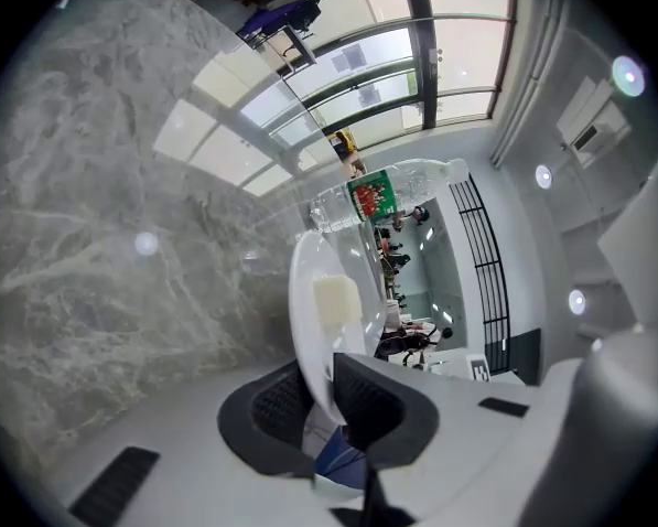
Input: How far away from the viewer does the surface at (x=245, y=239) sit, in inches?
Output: 5.0in
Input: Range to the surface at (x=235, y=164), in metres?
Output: 0.129m
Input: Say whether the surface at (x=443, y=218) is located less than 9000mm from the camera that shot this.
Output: yes
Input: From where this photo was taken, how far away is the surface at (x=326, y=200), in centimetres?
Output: 23.5cm
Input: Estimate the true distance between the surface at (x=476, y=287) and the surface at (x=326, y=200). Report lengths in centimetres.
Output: 475.1cm
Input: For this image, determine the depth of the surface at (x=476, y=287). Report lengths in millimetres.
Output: 3288mm
